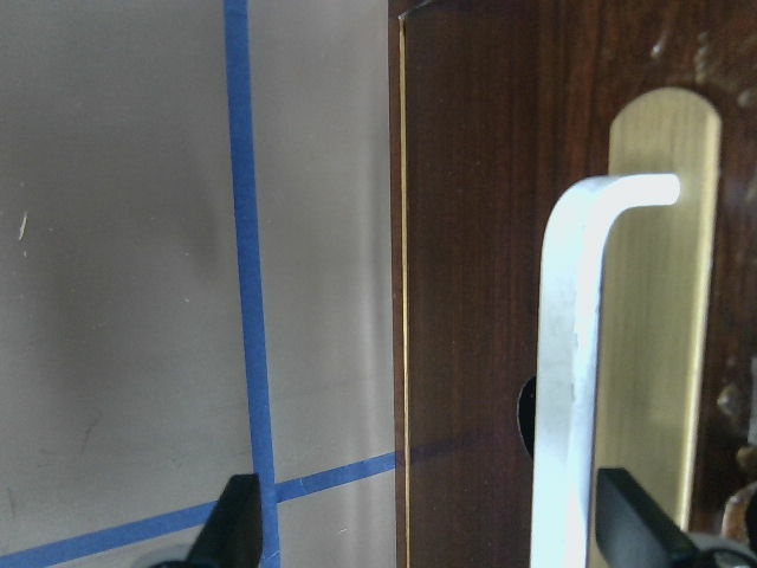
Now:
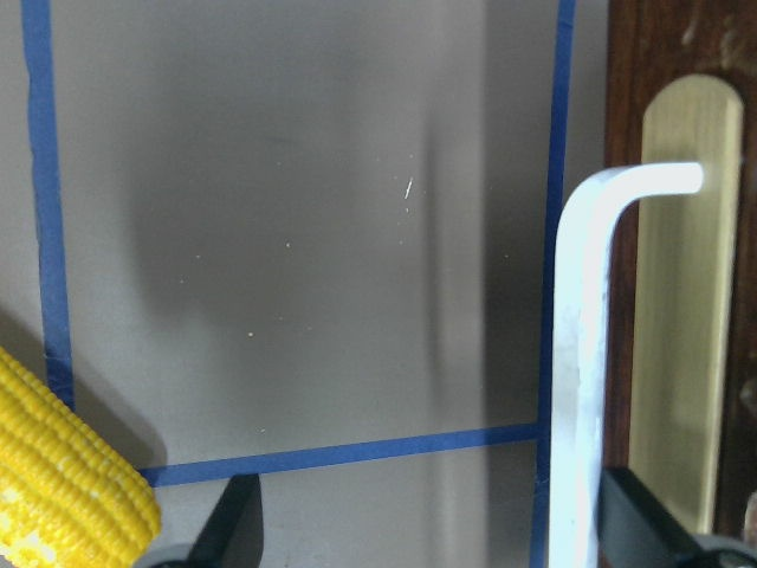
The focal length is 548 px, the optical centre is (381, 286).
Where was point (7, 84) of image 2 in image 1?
out of view
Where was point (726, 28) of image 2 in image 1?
moved
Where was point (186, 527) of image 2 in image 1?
out of view
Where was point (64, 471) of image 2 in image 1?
out of view
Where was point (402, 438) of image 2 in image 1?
[63, 540]
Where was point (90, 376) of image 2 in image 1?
out of view
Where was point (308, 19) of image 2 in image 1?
out of view
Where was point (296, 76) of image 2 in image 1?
out of view
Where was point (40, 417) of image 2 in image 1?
out of view
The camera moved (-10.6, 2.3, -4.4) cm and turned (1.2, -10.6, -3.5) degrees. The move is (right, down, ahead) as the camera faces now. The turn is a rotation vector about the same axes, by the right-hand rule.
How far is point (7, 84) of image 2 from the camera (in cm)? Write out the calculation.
Same point in image 1: out of view, so can't triangulate
Depth ≈ 21.5 cm
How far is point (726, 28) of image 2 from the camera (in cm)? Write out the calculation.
Same point in image 1: it moved, so can't triangulate
Depth ≈ 13.2 cm
